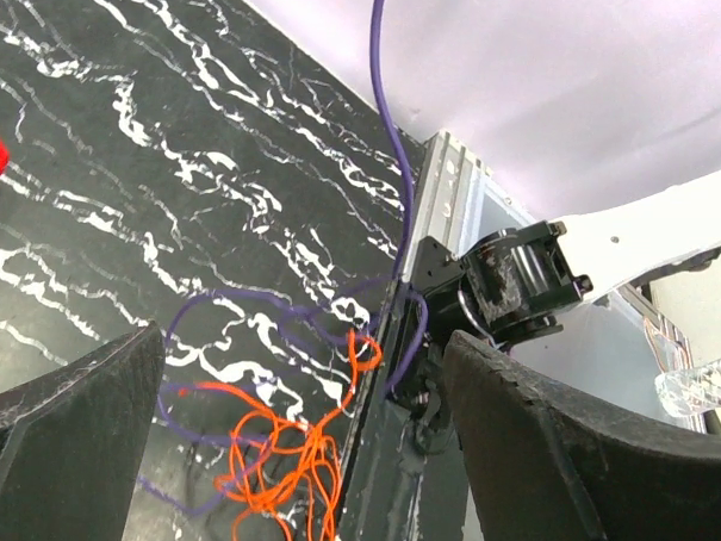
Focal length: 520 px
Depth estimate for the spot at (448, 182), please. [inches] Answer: 25.6
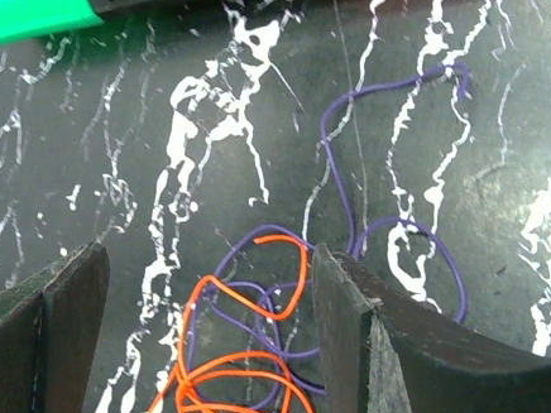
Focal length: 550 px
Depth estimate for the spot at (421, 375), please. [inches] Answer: 2.7
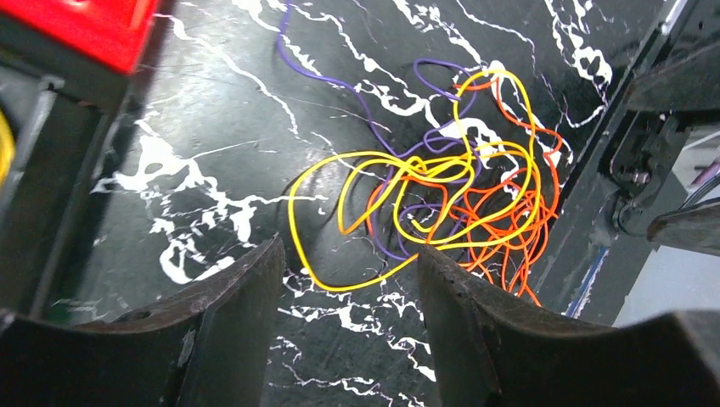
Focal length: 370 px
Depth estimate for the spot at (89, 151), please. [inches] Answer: 5.4
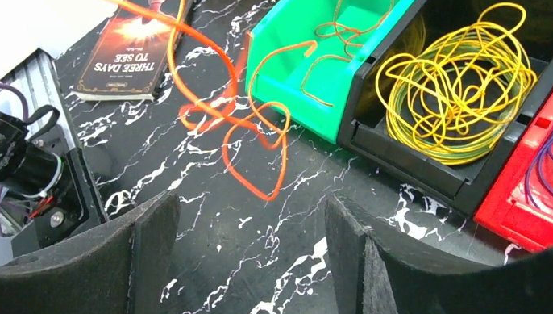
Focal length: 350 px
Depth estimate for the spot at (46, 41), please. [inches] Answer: 25.0
